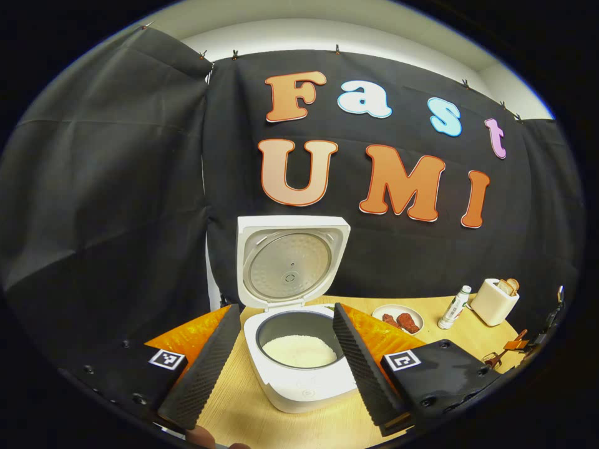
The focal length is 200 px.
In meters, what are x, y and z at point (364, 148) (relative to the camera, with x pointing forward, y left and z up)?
(0.722, -0.264, 0.345)

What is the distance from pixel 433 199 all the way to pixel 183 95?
120.8 cm

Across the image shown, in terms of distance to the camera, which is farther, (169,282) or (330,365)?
(169,282)

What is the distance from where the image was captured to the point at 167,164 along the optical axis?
610 millimetres

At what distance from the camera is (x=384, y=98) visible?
652 mm

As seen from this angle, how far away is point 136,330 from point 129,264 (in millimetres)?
291

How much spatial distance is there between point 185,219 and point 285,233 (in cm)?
60.4

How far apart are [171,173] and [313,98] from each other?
2.266 feet

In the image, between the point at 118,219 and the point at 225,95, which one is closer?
the point at 118,219

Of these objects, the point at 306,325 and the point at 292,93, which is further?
the point at 292,93

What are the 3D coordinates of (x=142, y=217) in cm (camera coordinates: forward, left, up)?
(52.3, 53.0, 2.9)

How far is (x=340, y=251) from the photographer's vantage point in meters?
0.437

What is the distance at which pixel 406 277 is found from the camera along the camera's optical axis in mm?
817

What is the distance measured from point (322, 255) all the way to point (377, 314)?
0.434m

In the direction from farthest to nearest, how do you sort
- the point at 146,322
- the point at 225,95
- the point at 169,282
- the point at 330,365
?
the point at 225,95
the point at 169,282
the point at 146,322
the point at 330,365

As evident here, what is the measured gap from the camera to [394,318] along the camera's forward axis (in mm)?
602

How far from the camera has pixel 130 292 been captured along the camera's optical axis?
451mm

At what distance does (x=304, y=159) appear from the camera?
30.58 inches

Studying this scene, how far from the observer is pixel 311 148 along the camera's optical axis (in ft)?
2.483

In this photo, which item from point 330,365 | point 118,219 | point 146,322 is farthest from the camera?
point 146,322

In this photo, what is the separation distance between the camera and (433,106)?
23.95 inches

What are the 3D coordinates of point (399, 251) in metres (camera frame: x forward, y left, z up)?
(0.797, -0.441, -0.131)

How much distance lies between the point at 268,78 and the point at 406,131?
0.685 meters
